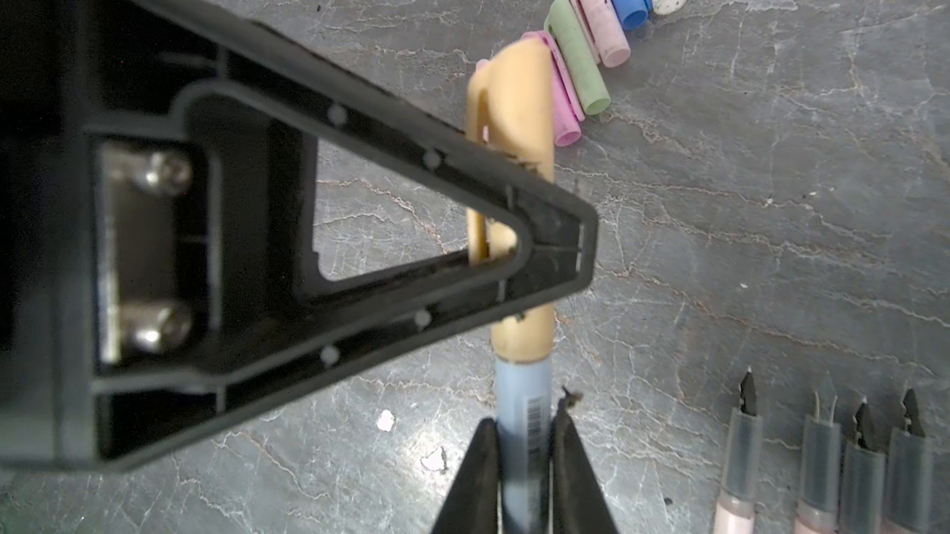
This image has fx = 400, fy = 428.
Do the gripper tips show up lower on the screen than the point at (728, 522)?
no

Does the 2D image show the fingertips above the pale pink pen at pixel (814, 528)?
yes

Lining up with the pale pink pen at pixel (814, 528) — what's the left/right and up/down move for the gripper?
0.100 meters right; 0.062 meters down

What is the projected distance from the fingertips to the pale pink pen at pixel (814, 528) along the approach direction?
0.016 meters

